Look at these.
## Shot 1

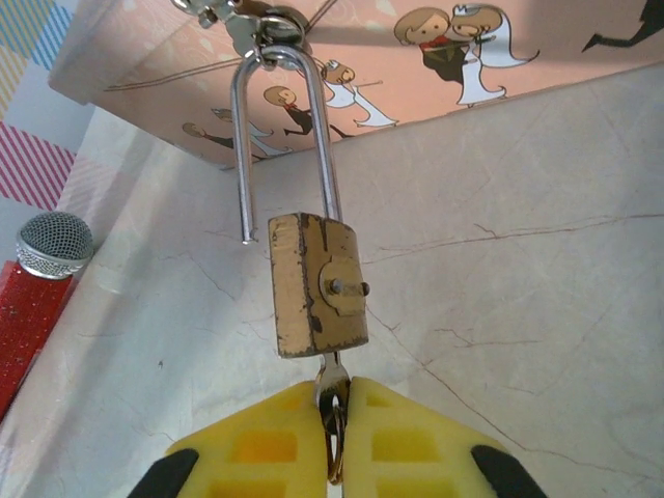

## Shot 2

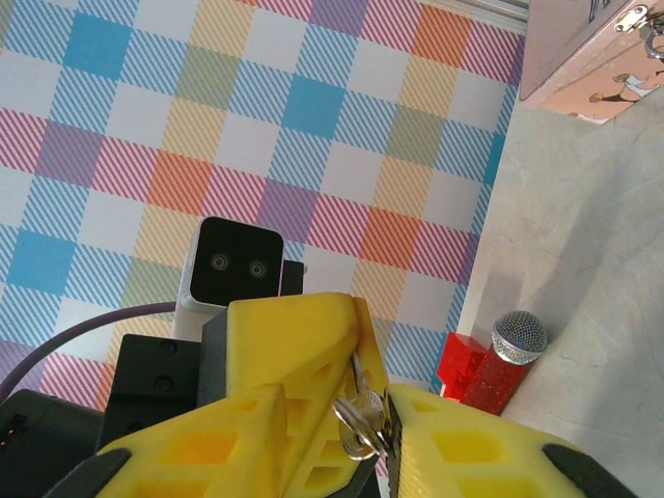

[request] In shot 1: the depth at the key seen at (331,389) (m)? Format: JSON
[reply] {"answer_m": 0.084}
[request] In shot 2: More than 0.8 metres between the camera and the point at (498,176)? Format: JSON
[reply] {"answer": false}
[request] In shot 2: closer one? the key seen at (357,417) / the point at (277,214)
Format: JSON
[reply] {"answer": "key seen at (357,417)"}
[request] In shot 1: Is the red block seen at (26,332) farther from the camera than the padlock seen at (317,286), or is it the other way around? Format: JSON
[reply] {"answer": "red block"}
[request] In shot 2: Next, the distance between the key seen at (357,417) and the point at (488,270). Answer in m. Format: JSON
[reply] {"answer_m": 0.518}
